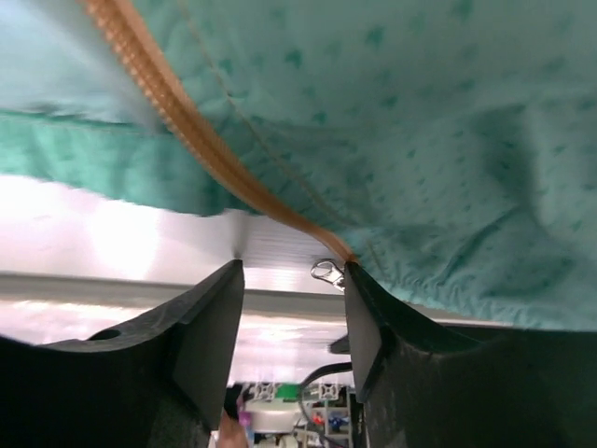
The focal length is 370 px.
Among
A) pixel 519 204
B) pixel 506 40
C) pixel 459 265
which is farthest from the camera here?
pixel 459 265

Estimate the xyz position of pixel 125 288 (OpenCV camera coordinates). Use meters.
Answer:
(-0.090, 0.034, 0.181)

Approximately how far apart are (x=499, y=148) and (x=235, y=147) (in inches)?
2.53

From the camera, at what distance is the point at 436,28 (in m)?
0.061

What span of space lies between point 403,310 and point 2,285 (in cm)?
19.1

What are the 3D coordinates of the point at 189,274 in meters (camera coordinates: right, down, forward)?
(-0.053, 0.024, 0.166)

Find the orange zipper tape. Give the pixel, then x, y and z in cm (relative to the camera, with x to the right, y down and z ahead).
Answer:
[187, 121], at (-2.7, -2.2, 8.2)

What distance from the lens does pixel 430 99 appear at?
7.5 cm

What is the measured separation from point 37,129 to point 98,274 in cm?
10.0

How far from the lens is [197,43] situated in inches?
2.59

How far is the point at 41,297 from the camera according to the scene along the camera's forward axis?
18.4 cm

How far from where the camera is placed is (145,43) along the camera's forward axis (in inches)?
2.59

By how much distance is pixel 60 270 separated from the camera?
162 mm

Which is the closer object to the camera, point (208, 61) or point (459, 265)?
point (208, 61)

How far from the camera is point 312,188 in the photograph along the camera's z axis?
0.329 ft

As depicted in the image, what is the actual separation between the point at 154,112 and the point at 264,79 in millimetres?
27

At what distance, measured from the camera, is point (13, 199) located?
0.359 ft

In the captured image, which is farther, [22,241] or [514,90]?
[22,241]
